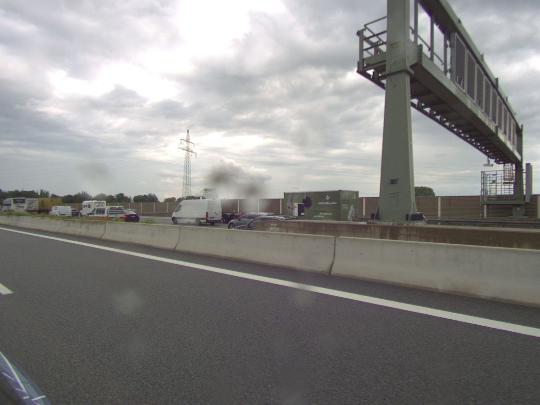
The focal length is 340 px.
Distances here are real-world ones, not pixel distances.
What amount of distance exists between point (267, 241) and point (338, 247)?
2064mm

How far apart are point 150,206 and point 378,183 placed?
3082 inches

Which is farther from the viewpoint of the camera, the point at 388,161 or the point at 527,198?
the point at 527,198

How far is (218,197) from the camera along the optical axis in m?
40.8

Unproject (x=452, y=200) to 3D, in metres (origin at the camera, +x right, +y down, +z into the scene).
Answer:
(17.83, -0.17, 32.53)

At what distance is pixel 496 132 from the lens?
17.6 metres

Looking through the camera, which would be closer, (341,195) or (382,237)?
(382,237)

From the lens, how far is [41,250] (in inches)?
471

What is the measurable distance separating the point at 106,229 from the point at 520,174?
30384 mm

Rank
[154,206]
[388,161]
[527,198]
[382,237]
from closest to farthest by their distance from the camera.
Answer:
[382,237], [388,161], [527,198], [154,206]

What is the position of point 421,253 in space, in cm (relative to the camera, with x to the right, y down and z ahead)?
(270, 88, 595)

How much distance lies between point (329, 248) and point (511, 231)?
11.5ft

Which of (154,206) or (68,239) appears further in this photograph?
(154,206)

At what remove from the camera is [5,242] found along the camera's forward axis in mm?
14942

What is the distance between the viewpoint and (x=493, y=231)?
6.52 metres

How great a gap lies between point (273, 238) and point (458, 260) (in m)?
4.21

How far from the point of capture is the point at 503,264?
513cm

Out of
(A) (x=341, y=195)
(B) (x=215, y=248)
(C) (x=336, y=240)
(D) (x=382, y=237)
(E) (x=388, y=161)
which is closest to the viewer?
(C) (x=336, y=240)

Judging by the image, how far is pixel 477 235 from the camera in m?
6.68

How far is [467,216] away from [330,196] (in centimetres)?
1971

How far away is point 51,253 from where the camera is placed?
11.0m

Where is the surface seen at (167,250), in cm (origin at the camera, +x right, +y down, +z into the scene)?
(-341, 157, 1136)

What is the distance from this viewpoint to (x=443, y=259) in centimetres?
568
